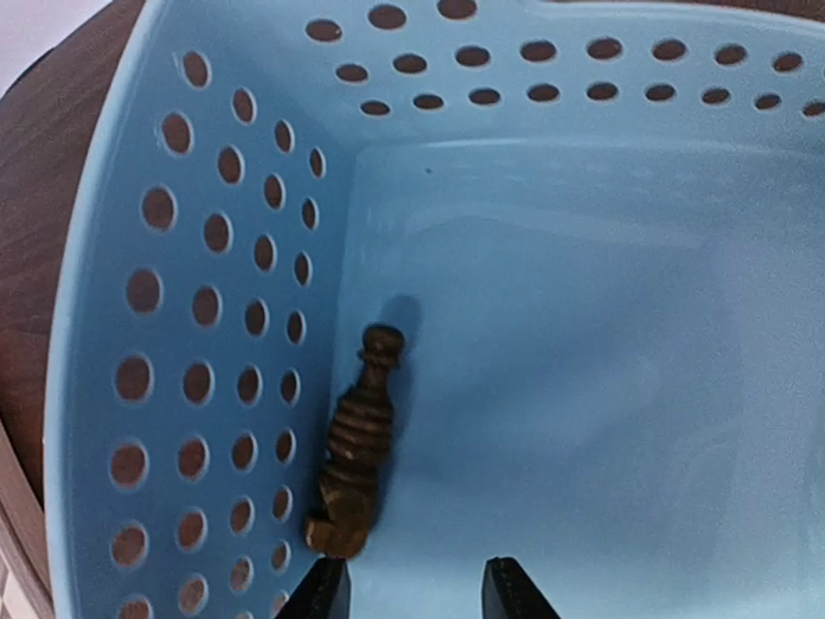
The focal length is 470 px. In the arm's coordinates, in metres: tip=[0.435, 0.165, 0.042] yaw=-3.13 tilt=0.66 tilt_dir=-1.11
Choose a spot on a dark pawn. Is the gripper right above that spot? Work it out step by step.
Dark pawn: at (359, 441)
Where the gripper would land: (447, 548)
Error right in the picture ~ -0.018 m
Error up in the picture ~ 0.030 m
Picture right, in the arm's axes = (cos(yaw), sin(yaw)) = (cos(-3.13), sin(-3.13)) = (-1.000, -0.012)
Picture up, in the arm's axes = (-sin(yaw), cos(yaw)) = (0.012, -1.000)
Move = error right * picture right + error up * picture up = -0.018 * (-1.000, -0.012) + 0.030 * (0.012, -1.000) = (0.018, -0.030) m
New position = tip + move = (0.435, 0.165) + (0.018, -0.030) = (0.453, 0.135) m
Distance to move = sqrt(0.018**2 + (-0.030)**2) = 0.035 m
Lined up (within 0.02 m)? 0.035 >= 0.02, so no
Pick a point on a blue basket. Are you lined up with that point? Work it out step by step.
Blue basket: at (587, 198)
Where the gripper would land: (447, 548)
Error right in the picture ~ 0.043 m
Error up in the picture ~ 0.092 m
Picture right, in the arm's axes = (cos(yaw), sin(yaw)) = (cos(-3.13), sin(-3.13)) = (-1.000, -0.012)
Picture up, in the arm's axes = (-sin(yaw), cos(yaw)) = (0.012, -1.000)
Move = error right * picture right + error up * picture up = 0.043 * (-1.000, -0.012) + 0.092 * (0.012, -1.000) = (-0.042, -0.093) m
New position = tip + move = (0.435, 0.165) + (-0.042, -0.093) = (0.393, 0.072) m
Distance to move = sqrt((-0.042)**2 + (-0.093)**2) = 0.102 m
Lined up (within 0.02 m)? 0.102 >= 0.02, so no
